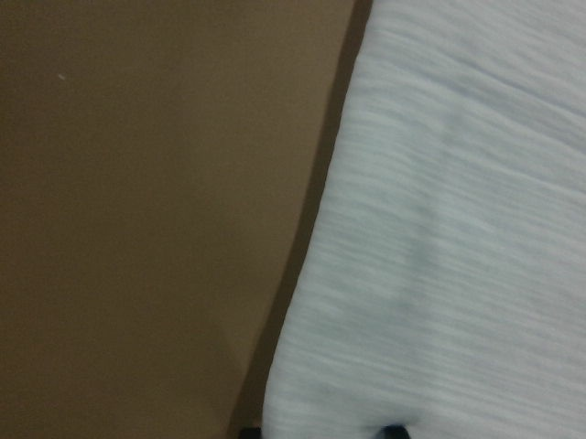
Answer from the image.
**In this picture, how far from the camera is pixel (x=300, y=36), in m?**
0.162 m

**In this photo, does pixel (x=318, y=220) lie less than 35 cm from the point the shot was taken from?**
yes

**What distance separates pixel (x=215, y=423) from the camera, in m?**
0.155 m

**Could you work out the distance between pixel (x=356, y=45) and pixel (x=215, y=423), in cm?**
15.1 cm

